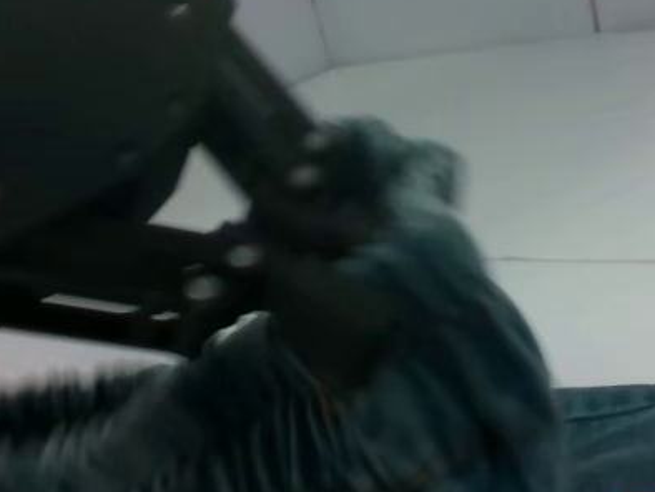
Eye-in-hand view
Q: From this vantage point, how far off is the surface at x=536, y=22, in cm? Answer in a sentence.
A: The z-distance from the camera to the surface at x=536, y=22 is 113.3 cm.
Q: I need to know which of the surface at x=486, y=196 and the surface at x=115, y=286 is farther from the camera. Answer in a sentence.
A: Of the surface at x=486, y=196 and the surface at x=115, y=286, the more distant from the viewpoint is the surface at x=486, y=196.
Q: Estimate the camera's range to the surface at x=600, y=157. Answer in cm. Answer in a sentence.
A: In camera coordinates, the surface at x=600, y=157 has a depth of 70.5 cm.
Q: Is the surface at x=589, y=118 at less than 140 cm from the camera?
A: yes
Q: How far is the surface at x=589, y=118 from the surface at x=600, y=157, in cm? Answer in a sentence.
A: As the crow flies, the surface at x=589, y=118 to the surface at x=600, y=157 is 11.3 cm.
Q: For this image, determine the depth of the surface at x=351, y=87. Answer in cm. Answer in a sentence.
A: The surface at x=351, y=87 is at a depth of 120.0 cm.
